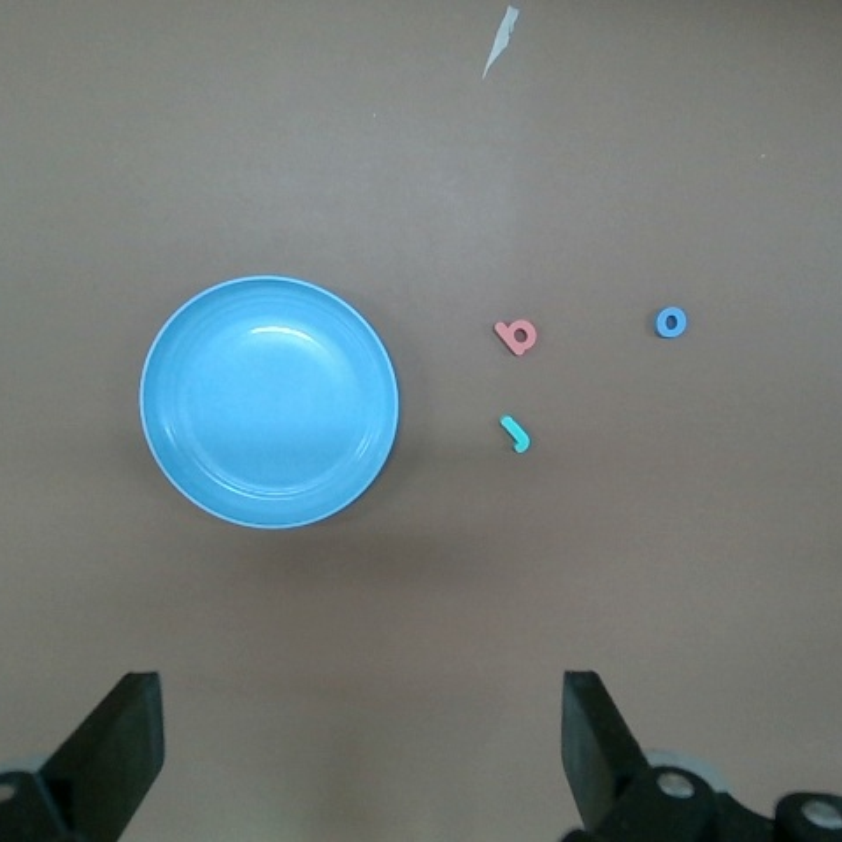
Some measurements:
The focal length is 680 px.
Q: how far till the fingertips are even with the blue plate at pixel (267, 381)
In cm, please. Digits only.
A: 38.6
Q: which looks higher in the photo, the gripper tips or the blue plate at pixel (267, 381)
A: the blue plate at pixel (267, 381)
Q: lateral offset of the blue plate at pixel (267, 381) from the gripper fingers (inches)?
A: left: 4.0
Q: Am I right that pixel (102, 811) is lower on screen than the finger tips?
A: yes
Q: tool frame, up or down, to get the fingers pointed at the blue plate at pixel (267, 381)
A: up
